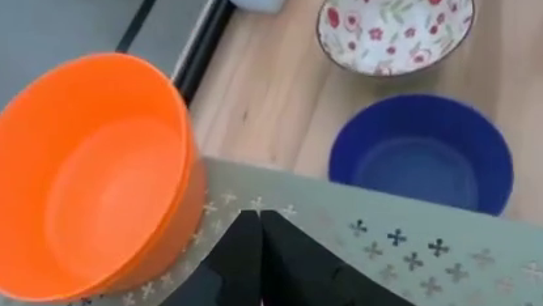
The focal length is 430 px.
<question>closer one? point <365, 238> / the orange bowl near <84, 175></question>
<answer>The nearer to the camera, of point <365, 238> and the orange bowl near <84, 175>, is point <365, 238>.</answer>
<question>When you look at this picture and think about how far things are from the camera, which would you say is nearer, point <408, 226> or point <177, 22>?</question>
<answer>Depth-wise, of point <408, 226> and point <177, 22>, the nearer is point <408, 226>.</answer>
<question>Point <88, 236> — depth? Give it in centimeters.</question>
<answer>Relative to the camera, point <88, 236> sits at a depth of 21 cm.</answer>
<question>Roughly how far is the orange bowl near <84, 175> from point <263, 111> in the actual scene? Give it in centimeters.</question>
<answer>Measured point to point, the orange bowl near <84, 175> and point <263, 111> are 22 cm apart.</answer>
<question>Distance, point <12, 69> to point <88, 236>? Give it in centimeters.</question>
<answer>Point <12, 69> and point <88, 236> are 224 cm apart.</answer>
<question>Tell me how far into the scene point <109, 132> sits, measured from the camera. Give it in centimeters.</question>
<answer>From the viewpoint of this photo, point <109, 132> is 23 cm away.</answer>
<question>Between point <12, 69> and point <263, 111>, which is at greater depth?</question>
<answer>Ranking point <12, 69> and point <263, 111> by depth, the farther comes out as point <12, 69>.</answer>
<question>Say how far point <365, 238> is from point <177, 22>. Give it in centimeters.</question>
<answer>The actual distance between point <365, 238> and point <177, 22> is close to 184 cm.</answer>
